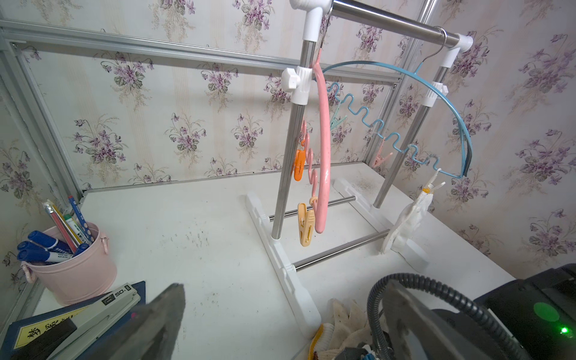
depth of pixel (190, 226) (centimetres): 55.2
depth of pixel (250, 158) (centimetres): 81.5
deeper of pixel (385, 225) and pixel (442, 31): pixel (385, 225)
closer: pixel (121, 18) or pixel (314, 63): pixel (314, 63)
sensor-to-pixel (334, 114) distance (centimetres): 87.9
